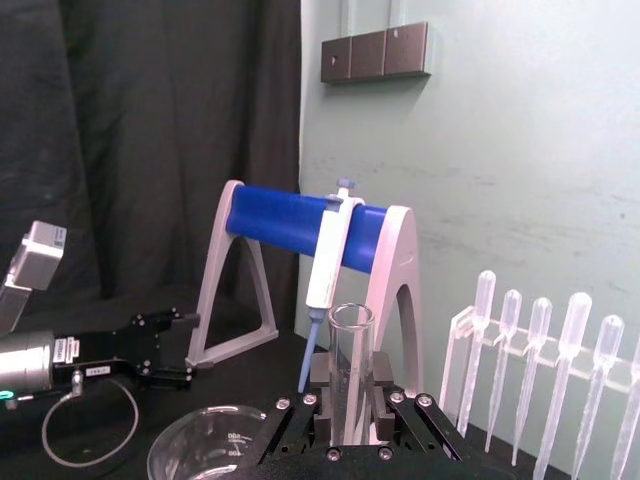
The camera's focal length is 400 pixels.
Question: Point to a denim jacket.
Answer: Not in the image

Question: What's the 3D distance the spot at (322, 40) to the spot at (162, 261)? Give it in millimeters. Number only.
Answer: 642

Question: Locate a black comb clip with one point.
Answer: Not in frame

